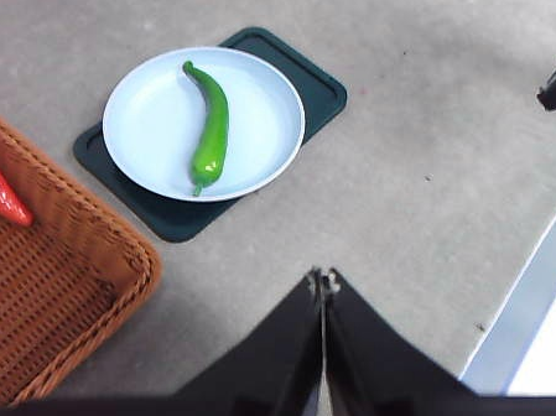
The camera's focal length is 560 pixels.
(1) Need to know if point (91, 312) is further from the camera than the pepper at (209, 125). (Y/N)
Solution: N
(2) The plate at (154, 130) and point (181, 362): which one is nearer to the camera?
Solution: point (181, 362)
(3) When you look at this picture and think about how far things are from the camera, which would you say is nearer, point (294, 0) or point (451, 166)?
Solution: point (451, 166)
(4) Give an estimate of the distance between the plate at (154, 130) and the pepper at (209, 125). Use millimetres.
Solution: 61 mm
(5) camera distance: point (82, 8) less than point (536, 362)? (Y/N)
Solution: N
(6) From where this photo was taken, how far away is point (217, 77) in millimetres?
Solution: 639 mm
